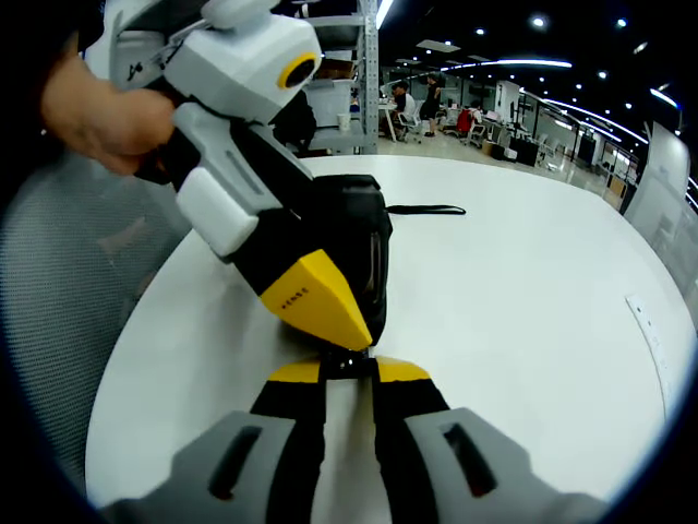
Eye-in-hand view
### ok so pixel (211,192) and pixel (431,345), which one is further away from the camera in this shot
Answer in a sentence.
Pixel (431,345) is the more distant one.

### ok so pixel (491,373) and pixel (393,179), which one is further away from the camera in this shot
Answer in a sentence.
Pixel (393,179) is the more distant one.

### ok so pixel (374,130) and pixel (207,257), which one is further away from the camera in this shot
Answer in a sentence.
Pixel (374,130) is the more distant one.

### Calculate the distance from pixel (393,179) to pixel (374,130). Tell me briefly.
Best guess: 61.5 cm.

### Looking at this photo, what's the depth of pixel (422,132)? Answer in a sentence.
The camera is 403.5 cm from pixel (422,132).

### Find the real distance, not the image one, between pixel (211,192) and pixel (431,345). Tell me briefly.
About 14.2 cm.

